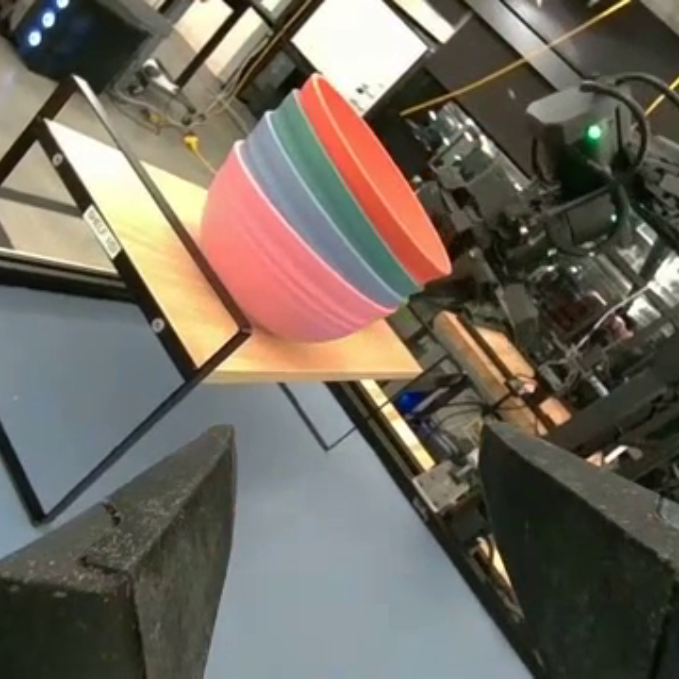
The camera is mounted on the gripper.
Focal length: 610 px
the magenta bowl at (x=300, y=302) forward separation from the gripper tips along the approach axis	0.25 m
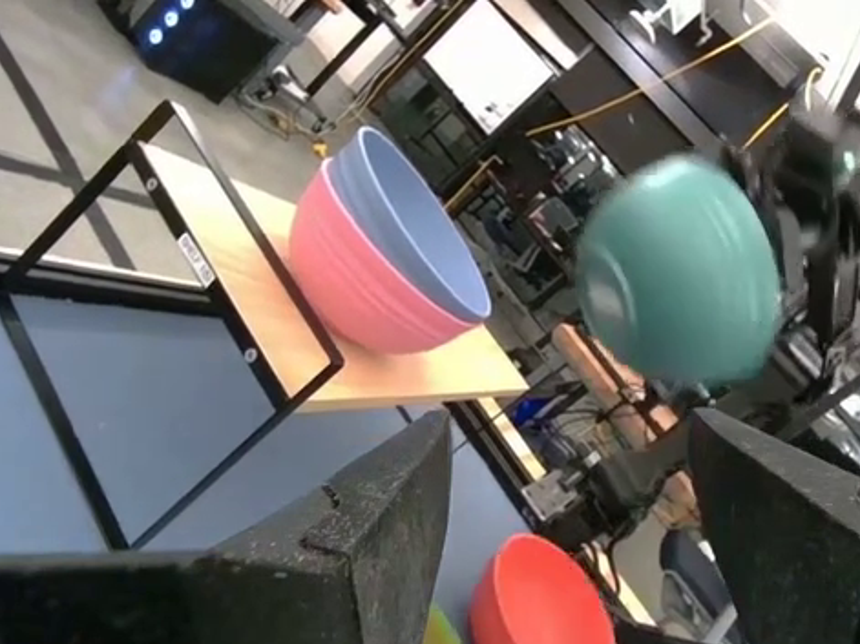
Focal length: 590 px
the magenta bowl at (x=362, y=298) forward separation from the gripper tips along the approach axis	0.24 m
